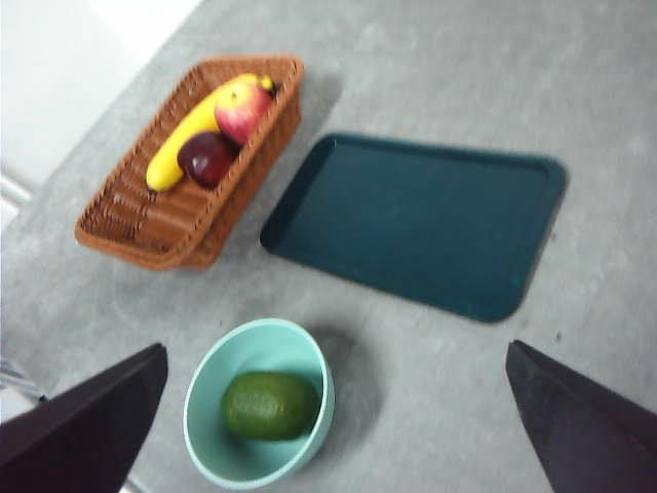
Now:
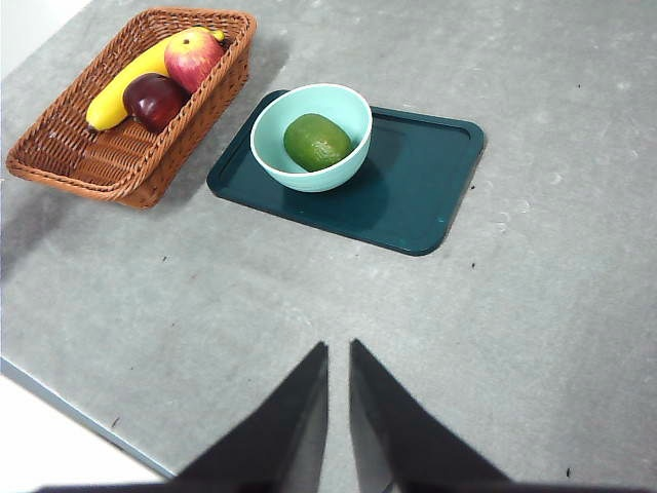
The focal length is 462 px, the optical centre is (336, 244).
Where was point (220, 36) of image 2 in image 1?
[268, 83]
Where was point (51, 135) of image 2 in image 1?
[115, 200]
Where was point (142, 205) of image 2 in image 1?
[199, 266]
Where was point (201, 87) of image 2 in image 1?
[249, 143]
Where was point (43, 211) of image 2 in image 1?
[113, 272]
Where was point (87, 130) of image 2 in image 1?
[148, 192]
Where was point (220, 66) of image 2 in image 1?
[267, 116]
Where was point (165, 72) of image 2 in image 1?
[216, 128]
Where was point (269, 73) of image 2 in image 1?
[321, 113]
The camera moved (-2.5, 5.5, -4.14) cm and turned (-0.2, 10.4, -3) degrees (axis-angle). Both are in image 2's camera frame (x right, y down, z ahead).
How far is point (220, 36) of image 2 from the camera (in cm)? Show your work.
Same point in image 1: (268, 83)
Lens distortion: small
Corrected for the turn = (268, 83) rotated by (0.2, -10.4, 3) degrees = (188, 68)
Parallax in x = 188 − 220 = -32 px
Pixels from centre = 188 − 336 = -148 px
Depth = (focal length × move right − pixels from centre × move ahead) / parallax = (462 × (-2.5) − (-148) × (-4.14)) / (-32) = (-1155 − 612.72) / (-32) = -1767.72 / (-32) = 55.2 cm
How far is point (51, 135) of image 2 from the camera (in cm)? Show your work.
Same point in image 1: (115, 200)
Lens distortion: small
Corrected for the turn = (115, 200) rotated by (0.2, -10.4, 3) degrees = (4, 178)
Parallax in x = 4 − 51 = -47 px
Pixels from centre = 4 − 336 = -332 px
Depth = (focal length × move right − pixels from centre × move ahead) / parallax = (462 × (-2.5) − (-332) × (-4.14)) / (-47) = (-1155 − 1374.48) / (-47) = -2529.48 / (-47) = 53.8 cm
